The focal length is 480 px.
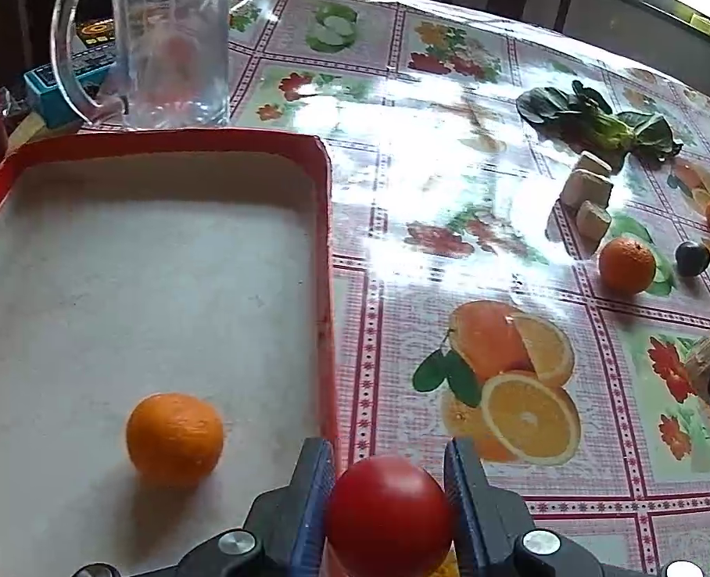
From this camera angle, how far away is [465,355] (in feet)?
0.709

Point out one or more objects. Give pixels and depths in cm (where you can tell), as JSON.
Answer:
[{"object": "glass mug", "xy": [173, 30]}, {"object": "red tray", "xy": [325, 299], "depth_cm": 20.3}, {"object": "red tomato", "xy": [389, 532], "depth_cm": 9.1}]

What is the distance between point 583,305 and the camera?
25.0 centimetres

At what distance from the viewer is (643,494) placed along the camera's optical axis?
171 millimetres

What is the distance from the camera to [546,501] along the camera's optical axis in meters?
0.167

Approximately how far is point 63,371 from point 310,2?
0.434 metres

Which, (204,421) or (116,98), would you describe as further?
(116,98)

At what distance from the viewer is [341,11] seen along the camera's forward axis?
0.444 metres

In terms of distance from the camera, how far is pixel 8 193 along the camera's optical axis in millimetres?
242

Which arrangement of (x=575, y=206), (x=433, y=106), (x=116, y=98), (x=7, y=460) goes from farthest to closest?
(x=433, y=106), (x=575, y=206), (x=116, y=98), (x=7, y=460)

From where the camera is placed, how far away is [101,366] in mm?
186

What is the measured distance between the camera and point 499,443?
0.185m

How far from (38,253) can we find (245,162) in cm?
13.3

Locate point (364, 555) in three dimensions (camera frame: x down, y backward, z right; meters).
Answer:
(0.056, -0.091, 0.001)

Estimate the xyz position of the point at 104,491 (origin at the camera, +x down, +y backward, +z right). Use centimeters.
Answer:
(7.2, -14.9, -9.4)

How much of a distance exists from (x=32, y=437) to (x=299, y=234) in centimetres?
16.7

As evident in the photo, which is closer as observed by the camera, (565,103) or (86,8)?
(565,103)

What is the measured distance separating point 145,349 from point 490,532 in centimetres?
16.6
